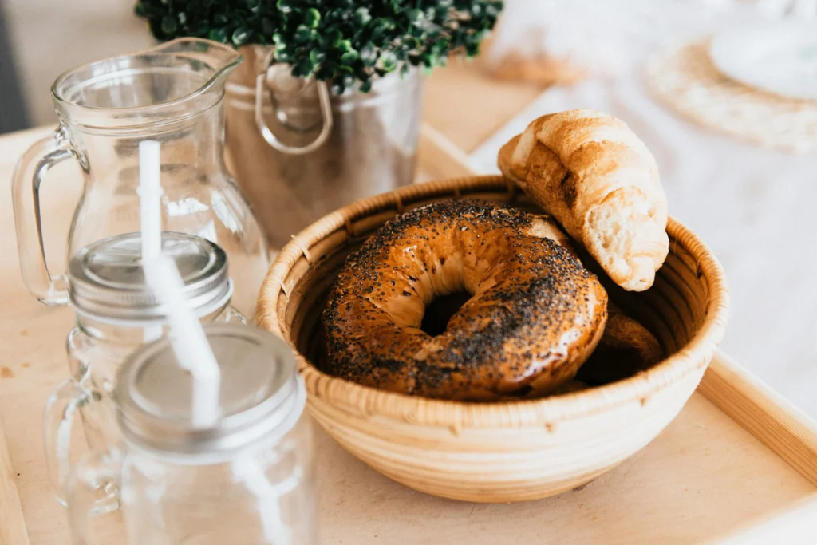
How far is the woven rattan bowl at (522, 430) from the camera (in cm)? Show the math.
Edges: (256, 321), (727, 321)
True span ≈ 29.1 cm
Apparent span = 727 − 256 = 471 px
Focal length ≈ 740 px
Depth = focal length × true span ÷ apparent span = 740 × 29.1 ÷ 471 = 45.7 cm
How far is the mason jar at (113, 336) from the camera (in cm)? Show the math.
Edges: (227, 255), (44, 443)
True span ≈ 16.3 cm
Apparent span = √((227 − 44)² + (443 − 255)²) = 262 px
Depth = focal length × true span ÷ apparent span = 740 × 16.3 ÷ 262 = 46.0 cm
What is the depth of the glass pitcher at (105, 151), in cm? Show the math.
Edges: (237, 51), (239, 311)
True span ≈ 22.0 cm
Apparent span = √((239 − 237)² + (311 − 51)²) = 260 px
Depth = focal length × true span ÷ apparent span = 740 × 22.0 ÷ 260 = 62.6 cm
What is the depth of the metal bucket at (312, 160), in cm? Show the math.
Edges: (272, 47), (272, 246)
True span ≈ 22.0 cm
Apparent span = 246 − 47 = 199 px
Depth = focal length × true span ÷ apparent span = 740 × 22.0 ÷ 199 = 81.8 cm
